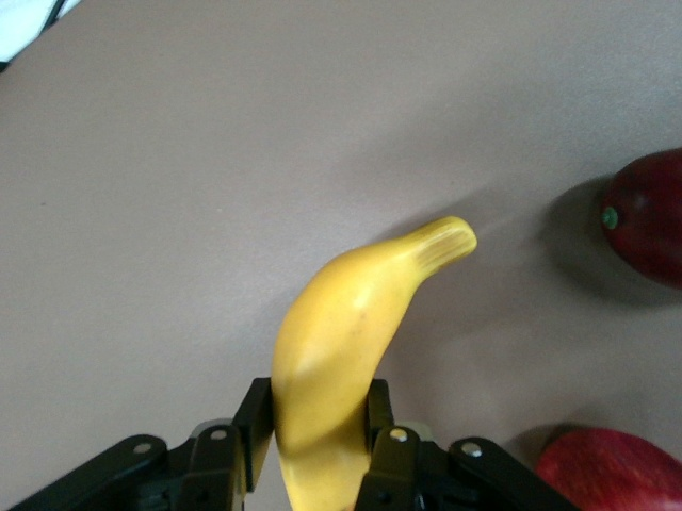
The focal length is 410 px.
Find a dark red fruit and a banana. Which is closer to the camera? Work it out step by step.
Dark red fruit: at (643, 199), depth ≈ 16.2 cm
Banana: at (339, 325), depth ≈ 14.2 cm
Comparison: 14.2 < 16.2
Answer: banana
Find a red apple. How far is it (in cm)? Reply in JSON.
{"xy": [604, 468], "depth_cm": 17.3}
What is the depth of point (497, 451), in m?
0.108
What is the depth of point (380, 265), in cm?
14.7
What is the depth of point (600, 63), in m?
0.196
